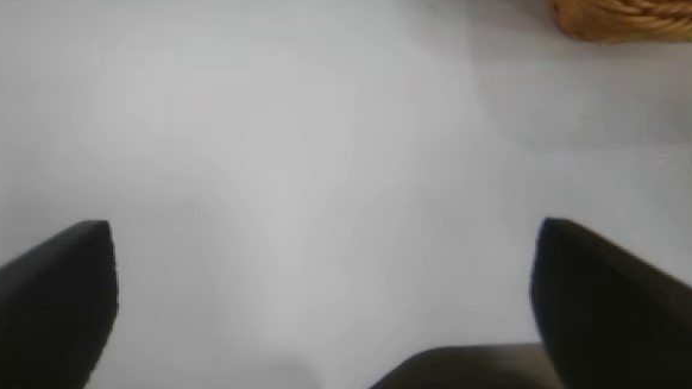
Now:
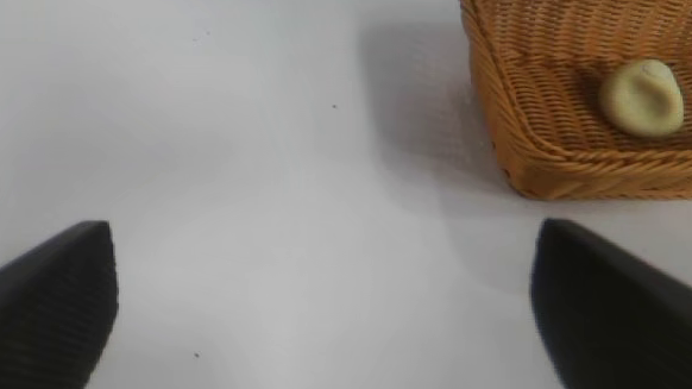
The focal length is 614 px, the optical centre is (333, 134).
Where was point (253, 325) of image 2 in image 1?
[254, 180]
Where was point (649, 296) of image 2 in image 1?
on the gripper
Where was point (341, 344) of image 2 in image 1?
[350, 204]
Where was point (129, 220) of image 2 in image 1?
[107, 52]
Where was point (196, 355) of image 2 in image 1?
[192, 211]
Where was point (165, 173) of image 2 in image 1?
out of view
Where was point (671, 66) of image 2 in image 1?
out of view
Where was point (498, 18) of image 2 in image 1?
out of view
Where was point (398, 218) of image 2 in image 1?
[422, 58]
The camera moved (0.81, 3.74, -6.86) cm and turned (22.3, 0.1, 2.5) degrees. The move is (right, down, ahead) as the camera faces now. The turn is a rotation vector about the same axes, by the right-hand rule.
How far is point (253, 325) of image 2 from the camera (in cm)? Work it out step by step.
In image 1: (254, 180)
Lens distortion: small
With the camera's turn undone = (254, 180) rotated by (-22.3, -0.1, -2.5) degrees = (252, 445)
Disparity in y = 445 - 325 = 120 px
Pixels from centre = 445 - 134 = 311 px
Depth = (focal length * move down - pixels from centre * move ahead) / disparity = (614 * 3.74 - 311 * (-6.86)) / 120 = (2296.36 - (-2133.46)) / 120 = 4429.82 / 120 = 36.9 cm
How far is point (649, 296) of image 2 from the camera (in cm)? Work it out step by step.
In image 1: it moves with the camera, so can't triangulate
Estimated depth: about 8.8 cm
